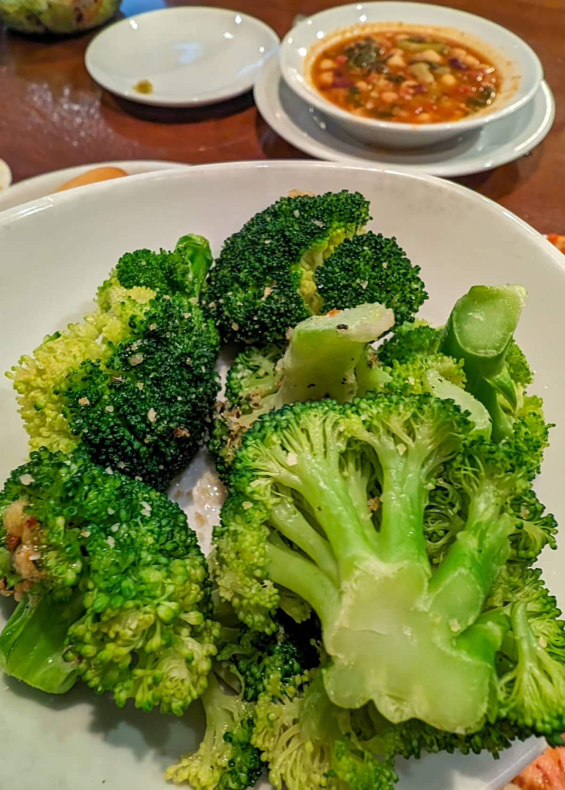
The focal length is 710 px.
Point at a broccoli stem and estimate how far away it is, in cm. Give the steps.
Pixel: (487, 345)
Edges: (482, 285), (495, 440)
Size in pixels = sqrt((495 - 482)**2 + (440 - 285)**2) = 156 px
Physical size ~ 4.5 cm
Distance = focal length * physical size / size in pixels = 710 * 4.5 / 156 = 20.5 cm
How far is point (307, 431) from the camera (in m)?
0.18
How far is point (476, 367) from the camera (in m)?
0.20
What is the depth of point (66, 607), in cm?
18.2
